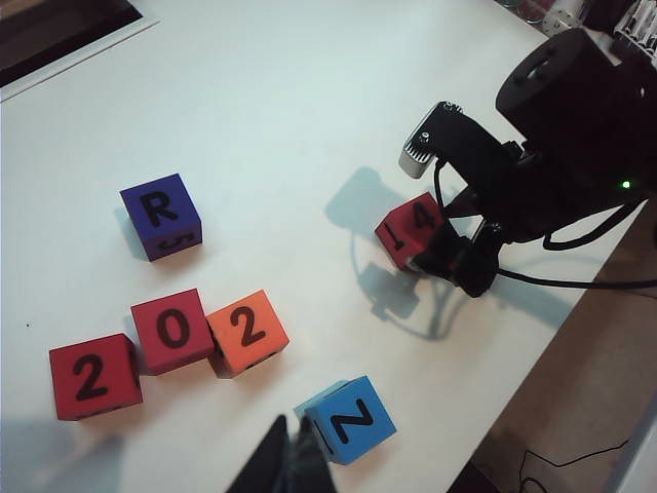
Query: Is the orange block at pixel (247, 329) more than 1 inch in width?
Result: yes
Query: Along the viewing direction, how far away is the red block at pixel (94, 372)?
Result: 13.4 inches
Query: Guess how far the orange block at pixel (247, 329) is from the lens.
Result: 14.9 inches
Query: Please give distance of the blue block at pixel (162, 213) from the red foam cube at pixel (404, 231).
Result: 8.6 inches
